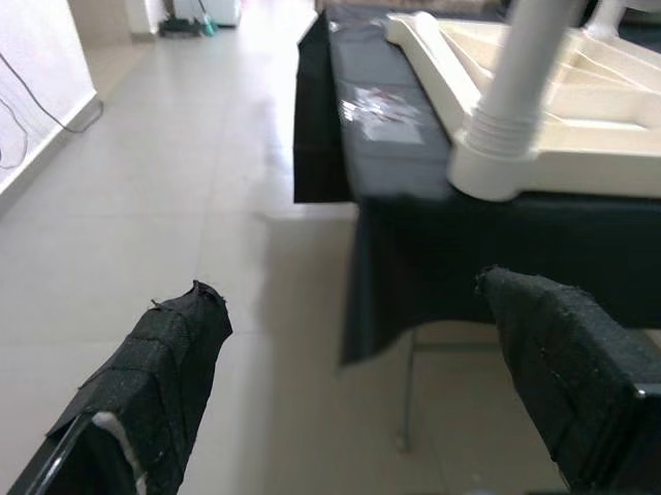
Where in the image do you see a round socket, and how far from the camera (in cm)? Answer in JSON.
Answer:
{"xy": [494, 170], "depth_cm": 30.4}

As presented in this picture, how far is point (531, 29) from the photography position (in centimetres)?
27.3

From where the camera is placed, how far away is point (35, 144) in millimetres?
1566

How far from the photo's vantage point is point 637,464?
2.42 inches

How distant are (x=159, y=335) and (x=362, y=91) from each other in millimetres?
443

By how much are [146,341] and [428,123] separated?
0.385 meters

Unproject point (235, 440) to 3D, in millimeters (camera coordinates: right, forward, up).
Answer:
(-199, 849, -397)

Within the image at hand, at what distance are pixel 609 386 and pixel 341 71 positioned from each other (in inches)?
20.84

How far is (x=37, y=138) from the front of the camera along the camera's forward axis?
158.2 cm

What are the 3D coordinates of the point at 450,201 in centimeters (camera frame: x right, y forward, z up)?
(8.5, 30.5, 3.2)

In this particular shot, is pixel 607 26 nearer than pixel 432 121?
No

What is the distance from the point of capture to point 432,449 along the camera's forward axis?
856 mm

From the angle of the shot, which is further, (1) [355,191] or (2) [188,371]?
(1) [355,191]

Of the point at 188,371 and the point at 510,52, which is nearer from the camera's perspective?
the point at 188,371

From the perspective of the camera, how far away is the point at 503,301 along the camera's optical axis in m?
0.096

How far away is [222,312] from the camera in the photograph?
0.322 feet

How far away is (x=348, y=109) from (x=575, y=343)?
0.390 metres

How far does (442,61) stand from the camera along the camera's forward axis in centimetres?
46.7
